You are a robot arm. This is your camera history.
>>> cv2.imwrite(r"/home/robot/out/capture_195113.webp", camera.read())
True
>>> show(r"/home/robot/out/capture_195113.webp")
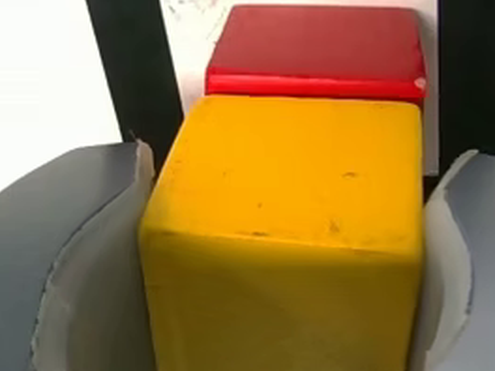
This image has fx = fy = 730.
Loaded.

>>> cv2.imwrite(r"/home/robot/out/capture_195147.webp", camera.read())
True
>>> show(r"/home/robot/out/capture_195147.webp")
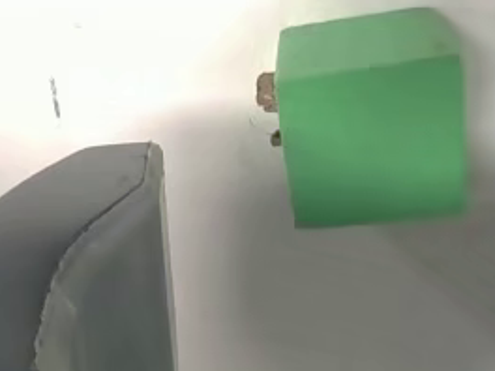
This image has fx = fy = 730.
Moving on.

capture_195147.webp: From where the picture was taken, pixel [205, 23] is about 20.1 centimetres away.
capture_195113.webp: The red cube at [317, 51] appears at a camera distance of 14.7 centimetres.
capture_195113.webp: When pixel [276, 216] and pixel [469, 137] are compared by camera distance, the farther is pixel [469, 137].
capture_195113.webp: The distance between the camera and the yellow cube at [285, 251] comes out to 10.4 centimetres.
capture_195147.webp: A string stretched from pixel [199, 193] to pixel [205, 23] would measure 5.3 centimetres.
